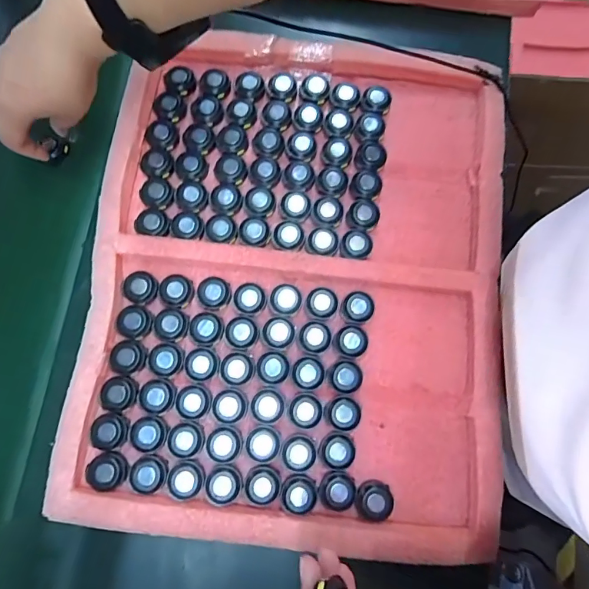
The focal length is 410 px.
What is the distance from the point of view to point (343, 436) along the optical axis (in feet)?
1.125

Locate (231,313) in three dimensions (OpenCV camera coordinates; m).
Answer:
(-0.056, 0.016, 0.366)

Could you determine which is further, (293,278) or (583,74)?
(583,74)

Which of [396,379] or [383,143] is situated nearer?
[396,379]

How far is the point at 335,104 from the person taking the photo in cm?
40.8

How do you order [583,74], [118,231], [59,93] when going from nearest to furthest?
[59,93], [118,231], [583,74]

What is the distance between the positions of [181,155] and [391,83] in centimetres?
22.5

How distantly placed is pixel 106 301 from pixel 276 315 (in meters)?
0.147

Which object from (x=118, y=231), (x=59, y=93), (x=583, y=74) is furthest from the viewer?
(x=583, y=74)

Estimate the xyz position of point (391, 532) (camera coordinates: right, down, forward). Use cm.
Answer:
(7.7, 19.0, 33.0)

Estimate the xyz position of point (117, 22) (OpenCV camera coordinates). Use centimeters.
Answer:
(-12.2, -18.7, 28.4)

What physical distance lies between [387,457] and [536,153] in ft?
2.111

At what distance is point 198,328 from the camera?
35.5cm

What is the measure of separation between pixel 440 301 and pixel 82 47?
352mm

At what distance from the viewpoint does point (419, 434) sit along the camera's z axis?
354 millimetres

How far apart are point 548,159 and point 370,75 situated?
49.8cm

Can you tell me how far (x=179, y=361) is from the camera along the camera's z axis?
1.159ft

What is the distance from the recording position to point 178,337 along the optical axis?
35.7 centimetres

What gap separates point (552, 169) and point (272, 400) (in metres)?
0.736

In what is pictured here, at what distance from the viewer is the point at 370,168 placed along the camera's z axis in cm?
39.3

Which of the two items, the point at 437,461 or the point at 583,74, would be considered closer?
the point at 437,461

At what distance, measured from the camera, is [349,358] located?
35.6 cm

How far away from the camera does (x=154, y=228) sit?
37.4cm
